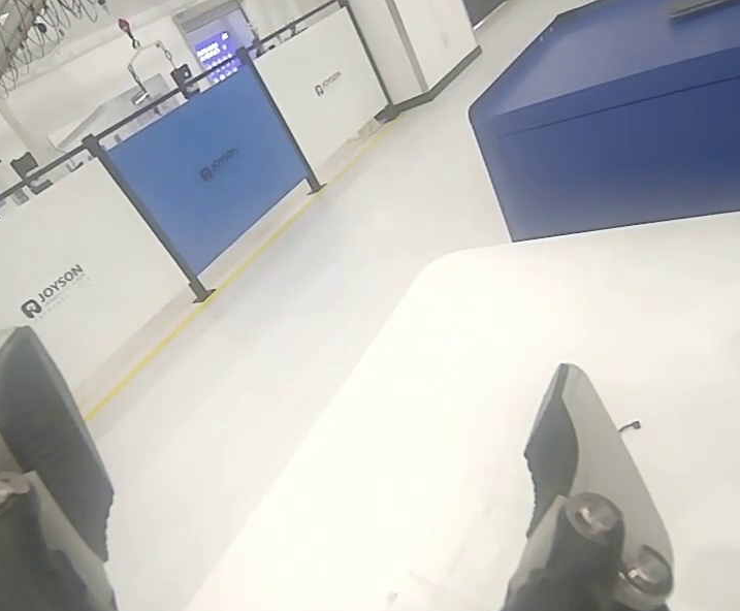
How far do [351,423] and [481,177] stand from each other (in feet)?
7.789

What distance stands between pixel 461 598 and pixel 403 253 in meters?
2.094

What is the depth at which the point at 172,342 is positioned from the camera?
9.492ft

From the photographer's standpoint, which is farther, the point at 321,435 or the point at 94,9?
the point at 94,9

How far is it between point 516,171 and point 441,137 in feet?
10.035

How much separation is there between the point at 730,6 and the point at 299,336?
1796 millimetres

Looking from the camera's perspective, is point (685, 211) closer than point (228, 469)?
Yes

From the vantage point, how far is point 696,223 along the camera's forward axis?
557mm

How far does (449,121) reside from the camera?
383.5cm

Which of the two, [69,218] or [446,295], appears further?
[69,218]

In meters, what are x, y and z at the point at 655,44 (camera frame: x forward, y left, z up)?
(0.636, -0.340, 0.310)

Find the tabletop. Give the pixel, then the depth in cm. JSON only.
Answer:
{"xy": [699, 421], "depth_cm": 37.0}

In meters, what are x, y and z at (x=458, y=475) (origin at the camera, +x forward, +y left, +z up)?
(0.418, -0.075, -0.143)

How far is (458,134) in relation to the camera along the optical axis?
3.465 meters

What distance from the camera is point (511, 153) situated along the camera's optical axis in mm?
710

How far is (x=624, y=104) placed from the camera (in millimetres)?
610

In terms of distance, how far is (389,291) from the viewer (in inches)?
84.23

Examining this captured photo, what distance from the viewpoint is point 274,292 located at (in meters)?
2.779
